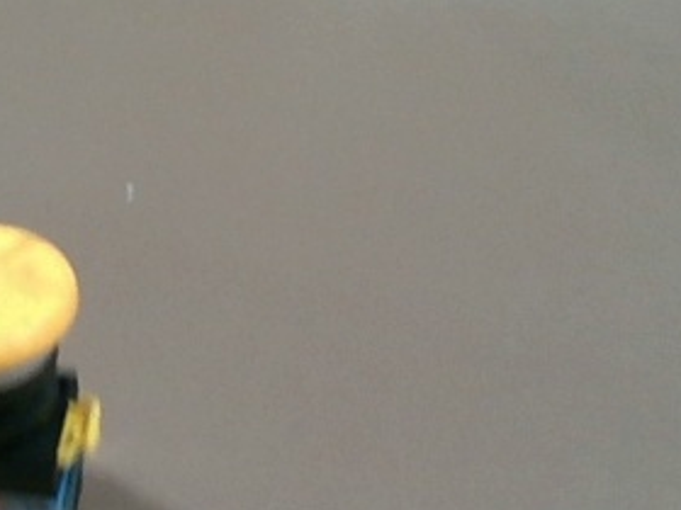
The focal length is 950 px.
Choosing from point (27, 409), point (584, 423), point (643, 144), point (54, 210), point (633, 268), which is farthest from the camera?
point (643, 144)

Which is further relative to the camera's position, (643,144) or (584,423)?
(643,144)

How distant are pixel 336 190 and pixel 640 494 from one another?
0.14 metres

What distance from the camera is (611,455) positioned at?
10.28 inches

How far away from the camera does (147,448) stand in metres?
0.24

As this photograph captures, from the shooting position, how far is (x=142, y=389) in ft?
0.82

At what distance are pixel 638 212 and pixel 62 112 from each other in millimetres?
204

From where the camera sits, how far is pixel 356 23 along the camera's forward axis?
0.41m

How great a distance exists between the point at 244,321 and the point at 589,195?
13.9cm

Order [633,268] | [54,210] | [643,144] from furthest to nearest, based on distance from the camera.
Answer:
[643,144]
[633,268]
[54,210]

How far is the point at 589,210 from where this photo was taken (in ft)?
1.12

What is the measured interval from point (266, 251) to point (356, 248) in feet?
0.10

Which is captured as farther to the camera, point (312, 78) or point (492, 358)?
point (312, 78)

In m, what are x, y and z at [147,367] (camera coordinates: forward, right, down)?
(0.256, -0.054, 0.031)

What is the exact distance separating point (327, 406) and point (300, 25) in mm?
204

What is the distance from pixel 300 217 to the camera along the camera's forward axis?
314 millimetres

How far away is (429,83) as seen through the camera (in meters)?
0.39

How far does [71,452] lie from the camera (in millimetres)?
197

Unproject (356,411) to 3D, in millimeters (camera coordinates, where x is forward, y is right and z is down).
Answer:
(257, 4, 43)

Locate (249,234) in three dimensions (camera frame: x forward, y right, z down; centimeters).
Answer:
(30.4, -3.0, -0.6)

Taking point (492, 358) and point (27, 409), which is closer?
point (27, 409)

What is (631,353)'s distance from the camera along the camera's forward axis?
0.956 feet
